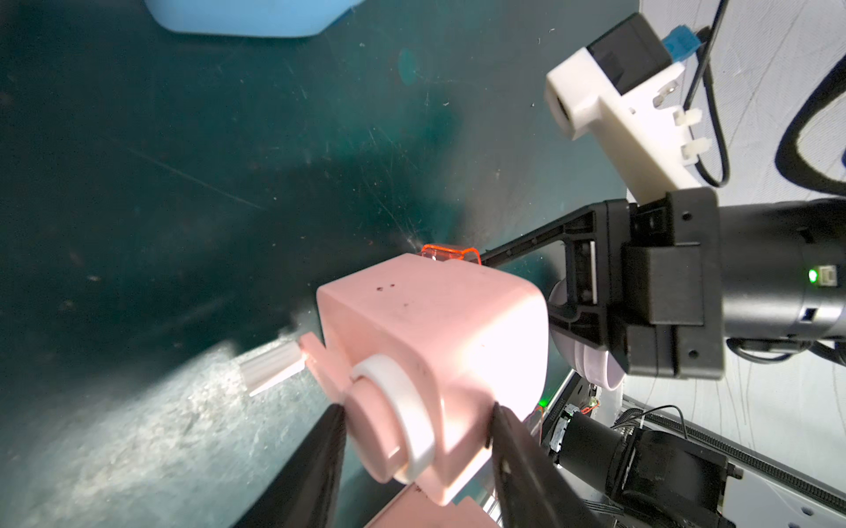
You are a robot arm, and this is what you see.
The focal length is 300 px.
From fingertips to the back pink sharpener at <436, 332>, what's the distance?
Measured at the fingertips, my distance to the back pink sharpener at <436, 332> is 32 millimetres.
